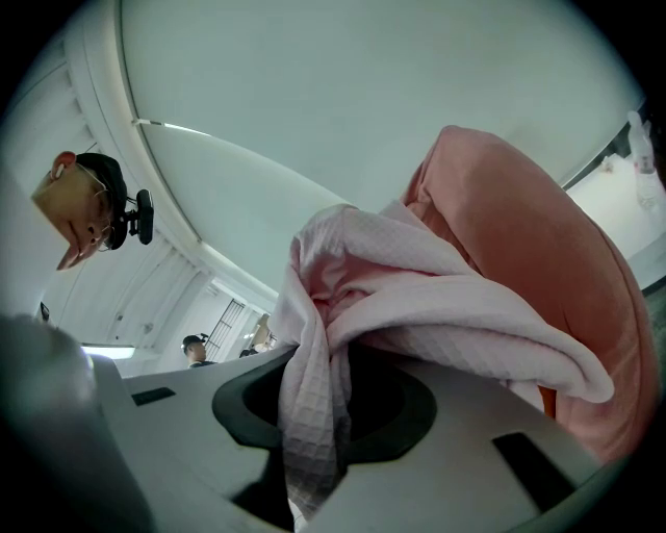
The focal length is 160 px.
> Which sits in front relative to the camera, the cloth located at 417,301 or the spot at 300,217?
cloth located at 417,301
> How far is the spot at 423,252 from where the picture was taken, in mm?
94
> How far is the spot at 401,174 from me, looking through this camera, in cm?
36.4
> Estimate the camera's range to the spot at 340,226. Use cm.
10.4
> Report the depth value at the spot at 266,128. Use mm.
382
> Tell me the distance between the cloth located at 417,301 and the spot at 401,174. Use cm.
41.0
